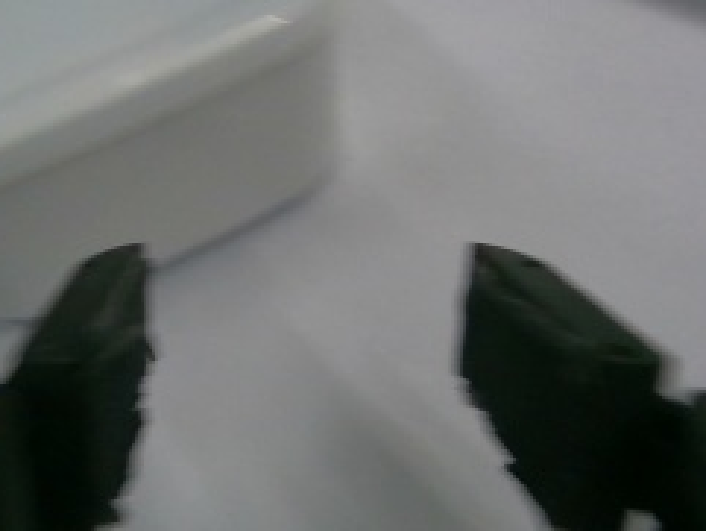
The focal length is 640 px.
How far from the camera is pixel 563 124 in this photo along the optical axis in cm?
20.1

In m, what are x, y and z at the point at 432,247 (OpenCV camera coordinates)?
(0.020, -0.005, 0.178)

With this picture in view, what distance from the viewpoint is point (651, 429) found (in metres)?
0.075

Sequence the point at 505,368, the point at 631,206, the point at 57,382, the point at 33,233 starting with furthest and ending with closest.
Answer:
the point at 631,206, the point at 33,233, the point at 505,368, the point at 57,382

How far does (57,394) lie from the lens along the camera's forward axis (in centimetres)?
6.1

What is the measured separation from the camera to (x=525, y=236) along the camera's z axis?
0.589ft

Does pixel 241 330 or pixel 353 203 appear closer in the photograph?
pixel 241 330

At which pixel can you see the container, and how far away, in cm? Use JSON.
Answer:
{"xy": [74, 124], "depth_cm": 13.4}

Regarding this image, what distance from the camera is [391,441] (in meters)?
0.150

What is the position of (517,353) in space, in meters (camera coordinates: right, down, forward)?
(0.020, 0.011, 0.084)

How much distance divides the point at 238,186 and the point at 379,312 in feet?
0.168

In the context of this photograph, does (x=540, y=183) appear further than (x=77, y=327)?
Yes

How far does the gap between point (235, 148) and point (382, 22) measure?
97 mm

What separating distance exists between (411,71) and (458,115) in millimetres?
25

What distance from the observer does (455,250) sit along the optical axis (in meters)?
0.177

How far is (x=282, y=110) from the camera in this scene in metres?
0.166

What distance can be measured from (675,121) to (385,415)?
4.89 inches

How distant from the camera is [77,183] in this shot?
14.7 cm
